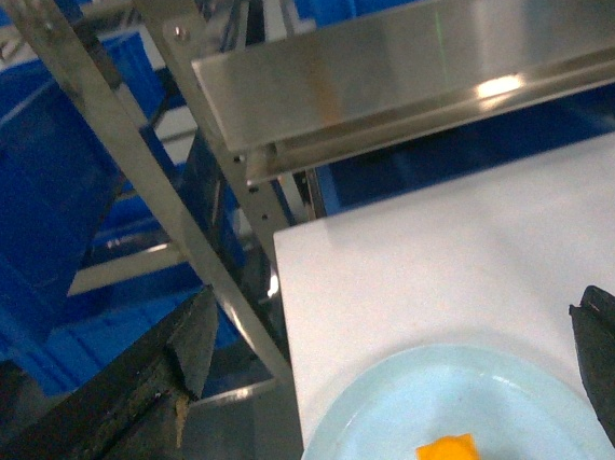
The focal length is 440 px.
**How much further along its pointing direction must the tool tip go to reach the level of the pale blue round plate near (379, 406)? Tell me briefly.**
About 4.0 inches.

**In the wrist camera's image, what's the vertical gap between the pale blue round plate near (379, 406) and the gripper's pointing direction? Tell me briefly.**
Around 6.9 inches down, I think.

